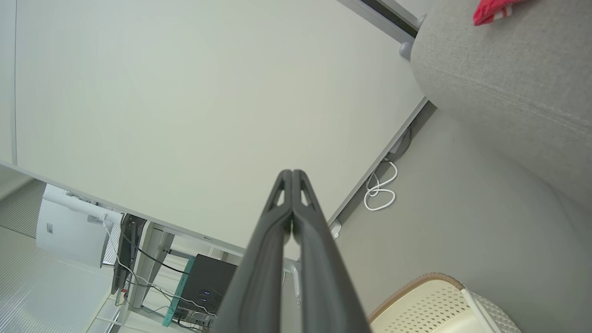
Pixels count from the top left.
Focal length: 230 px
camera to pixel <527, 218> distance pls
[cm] 41.7 cm
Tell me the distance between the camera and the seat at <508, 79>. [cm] 20.4 cm
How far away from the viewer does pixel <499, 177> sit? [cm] 49.3 cm
